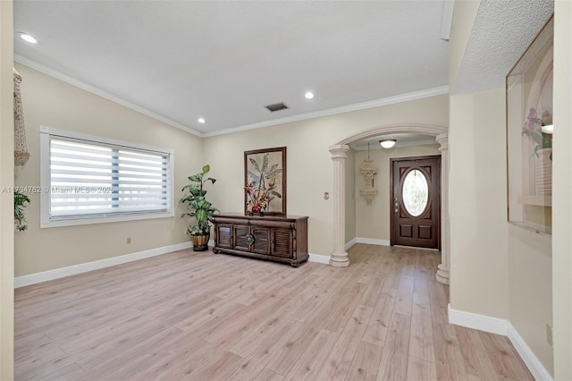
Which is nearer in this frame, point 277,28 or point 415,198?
point 277,28

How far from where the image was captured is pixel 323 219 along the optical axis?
14.5 ft

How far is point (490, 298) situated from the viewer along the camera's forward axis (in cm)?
219

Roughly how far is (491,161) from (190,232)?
17.0 ft

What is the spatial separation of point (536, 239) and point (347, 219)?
390 centimetres

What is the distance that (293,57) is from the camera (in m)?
2.96

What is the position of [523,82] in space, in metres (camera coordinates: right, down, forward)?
(1.73, -0.78, 1.72)

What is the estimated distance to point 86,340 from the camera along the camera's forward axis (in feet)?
6.85

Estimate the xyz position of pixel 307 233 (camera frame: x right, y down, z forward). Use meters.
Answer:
(0.42, 0.84, 4.56)

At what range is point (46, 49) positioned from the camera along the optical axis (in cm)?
305

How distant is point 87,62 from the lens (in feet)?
10.8

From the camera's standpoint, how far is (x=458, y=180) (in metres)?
2.32

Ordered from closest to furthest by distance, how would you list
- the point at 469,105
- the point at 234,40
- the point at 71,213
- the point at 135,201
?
1. the point at 469,105
2. the point at 234,40
3. the point at 71,213
4. the point at 135,201

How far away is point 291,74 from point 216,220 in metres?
3.25

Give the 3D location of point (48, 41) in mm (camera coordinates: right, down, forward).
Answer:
(-2911, -1825, 2898)

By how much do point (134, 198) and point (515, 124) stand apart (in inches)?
222

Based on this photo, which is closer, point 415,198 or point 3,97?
point 3,97

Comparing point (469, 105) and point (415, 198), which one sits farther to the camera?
point (415, 198)

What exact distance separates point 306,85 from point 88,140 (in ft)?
12.2

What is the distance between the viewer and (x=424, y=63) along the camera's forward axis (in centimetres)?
292

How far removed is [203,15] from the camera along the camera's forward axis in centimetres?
239

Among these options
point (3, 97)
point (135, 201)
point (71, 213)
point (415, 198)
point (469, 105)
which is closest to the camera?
point (3, 97)

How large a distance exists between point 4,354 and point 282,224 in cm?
334
